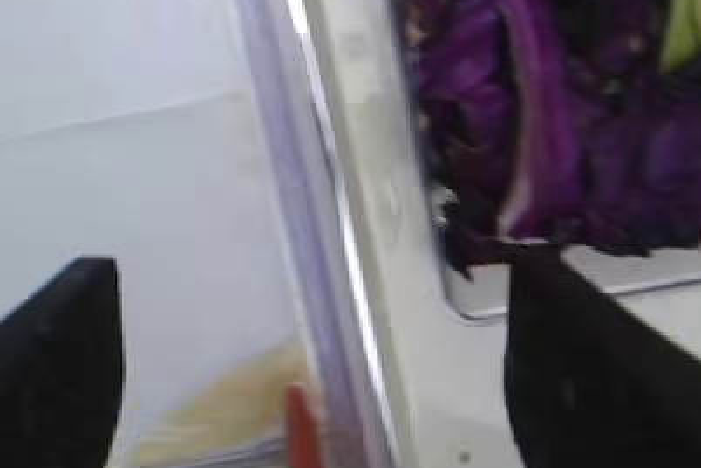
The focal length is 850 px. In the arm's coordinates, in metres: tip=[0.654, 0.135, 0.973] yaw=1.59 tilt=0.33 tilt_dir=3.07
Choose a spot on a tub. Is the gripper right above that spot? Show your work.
Tub: at (658, 262)
Where the gripper would land: (291, 171)
Error right in the image ≈ 0.131 m
Error up in the image ≈ -0.033 m
Image right, in the arm's axes = (cos(yaw), sin(yaw)) = (cos(1.59), sin(1.59)) = (-0.019, 1.000)
Image up, in the arm's axes = (-sin(yaw), cos(yaw)) = (-1.000, -0.019)
Move = error right × image right + error up × image up = 0.131 × (-0.019, 1.000) + (-0.033) × (-1.000, -0.019) = (0.031, 0.132) m
Goal = tip + move = (0.654, 0.135) + (0.031, 0.132) = (0.685, 0.267) m
Distance to move = √(0.031² + 0.132²) = 0.136 m
Lined up (within 0.02 m)? 0.136 ≥ 0.02, so no
